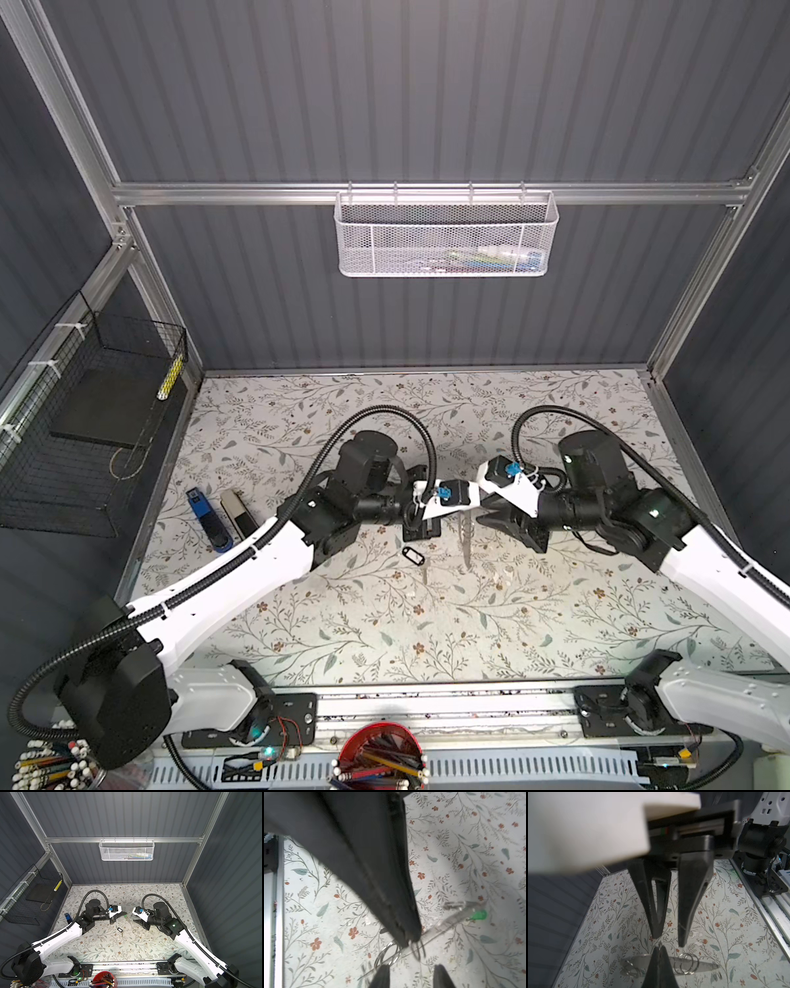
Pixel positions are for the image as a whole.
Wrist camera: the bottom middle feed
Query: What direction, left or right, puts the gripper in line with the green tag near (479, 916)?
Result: Right
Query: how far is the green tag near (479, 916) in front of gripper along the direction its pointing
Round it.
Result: 21 cm
